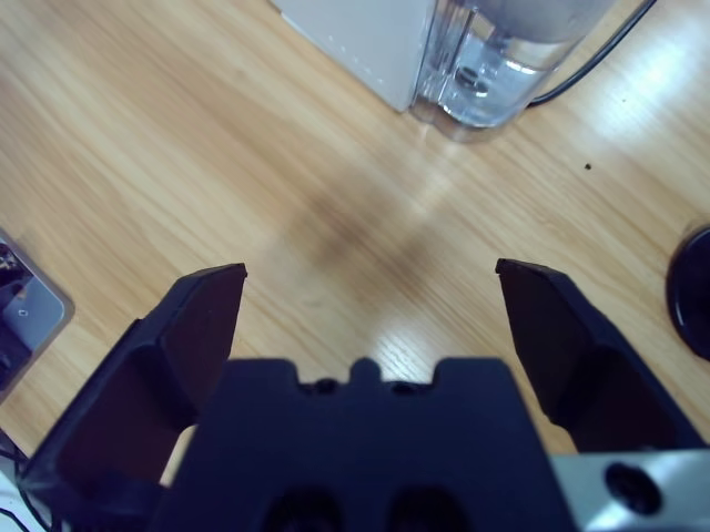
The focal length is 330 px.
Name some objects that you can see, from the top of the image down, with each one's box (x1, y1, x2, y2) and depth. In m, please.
- black cable: [528, 0, 658, 108]; 0.250 m
- clear plastic container: [413, 0, 615, 141]; 0.173 m
- black round object: [605, 463, 662, 515]; 0.047 m

